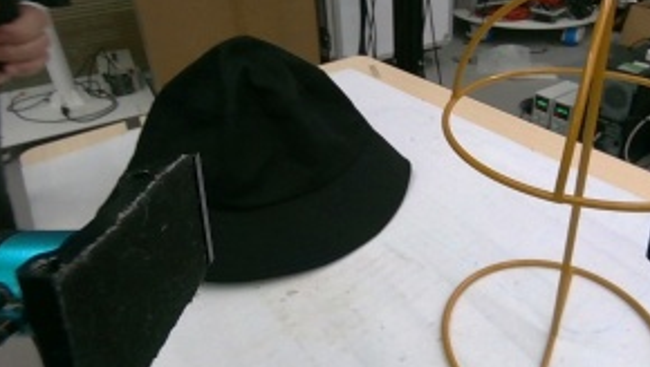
- camera depth of the point at (86, 160): 0.667 m.
- the stand at (577, 200) z-depth: 0.193 m.
- the point at (234, 314) depth value: 0.403 m.
- measured depth of the point at (518, 34): 3.140 m.
- nearer to lens (the point at (99, 224) / the point at (113, 171)): The point at (99, 224).
- range to the point at (440, 155): 0.575 m.
- the point at (270, 321) distance to camera: 0.393 m.
